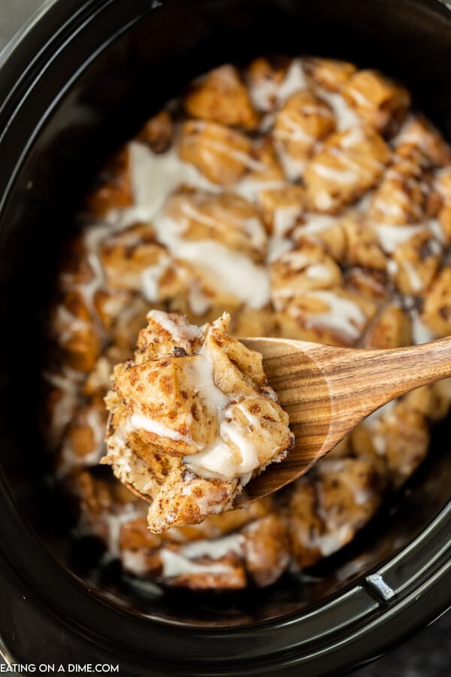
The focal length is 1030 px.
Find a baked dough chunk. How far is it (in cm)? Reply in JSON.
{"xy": [192, 420], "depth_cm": 34.6}
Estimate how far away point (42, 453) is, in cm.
44.8
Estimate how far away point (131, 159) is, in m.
0.459
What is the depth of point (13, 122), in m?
0.404
